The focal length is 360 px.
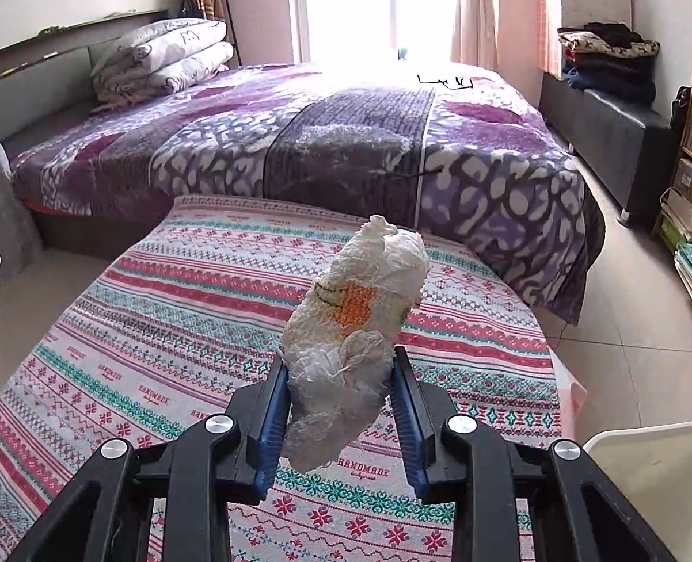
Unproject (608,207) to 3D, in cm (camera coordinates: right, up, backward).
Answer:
(101.8, 27.4, -107.7)

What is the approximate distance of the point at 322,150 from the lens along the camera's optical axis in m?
0.549

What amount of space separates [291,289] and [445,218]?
265 mm

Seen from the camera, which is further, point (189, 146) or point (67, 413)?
point (189, 146)

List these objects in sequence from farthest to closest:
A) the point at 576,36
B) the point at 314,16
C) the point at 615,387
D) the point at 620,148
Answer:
the point at 314,16, the point at 576,36, the point at 620,148, the point at 615,387

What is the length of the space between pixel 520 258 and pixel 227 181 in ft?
1.683

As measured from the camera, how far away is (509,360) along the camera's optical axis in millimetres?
317

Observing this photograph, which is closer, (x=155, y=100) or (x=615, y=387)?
(x=615, y=387)

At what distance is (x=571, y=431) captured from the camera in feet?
0.829

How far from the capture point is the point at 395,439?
269 millimetres

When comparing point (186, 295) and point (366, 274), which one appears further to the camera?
point (186, 295)

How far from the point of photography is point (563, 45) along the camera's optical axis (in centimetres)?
124.8

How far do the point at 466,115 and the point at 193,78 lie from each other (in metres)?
1.451

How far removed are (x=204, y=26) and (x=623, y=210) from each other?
215.4 centimetres

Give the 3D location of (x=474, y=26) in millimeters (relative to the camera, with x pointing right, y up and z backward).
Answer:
(830, 1630, -1739)

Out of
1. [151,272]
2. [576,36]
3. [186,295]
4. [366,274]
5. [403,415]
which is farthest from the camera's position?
[576,36]

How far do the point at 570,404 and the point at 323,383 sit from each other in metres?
0.295

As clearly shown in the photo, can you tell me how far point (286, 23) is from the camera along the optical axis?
209.9 cm

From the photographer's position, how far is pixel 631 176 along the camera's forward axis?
0.871 meters

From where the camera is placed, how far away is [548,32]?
1457mm

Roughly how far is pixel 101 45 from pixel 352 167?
190.6cm

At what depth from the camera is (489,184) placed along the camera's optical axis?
48.8 cm

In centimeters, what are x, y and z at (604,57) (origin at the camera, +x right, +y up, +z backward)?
(122.4, 103.9, -107.7)
